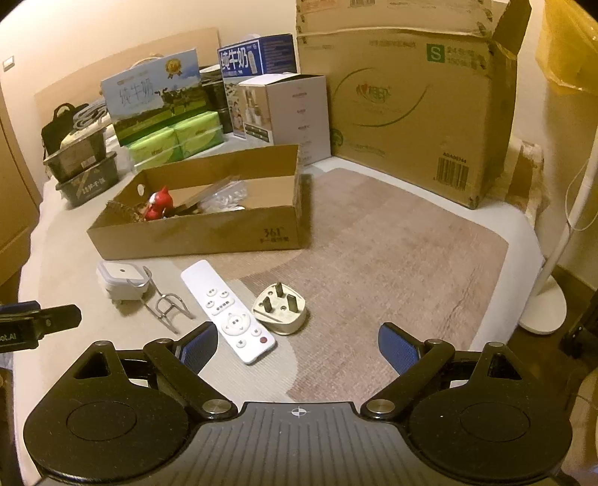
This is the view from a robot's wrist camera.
Please report the distance between the lens and the spot at pixel x=351, y=172.
Answer:
50.5 cm
the cream three-pin plug located at x=280, y=308 vs the spot at pixel x=161, y=132, which is further away
Answer:
the spot at pixel x=161, y=132
What is the distance between the camera and the white remote located at x=227, y=310?
Answer:
28.1 cm
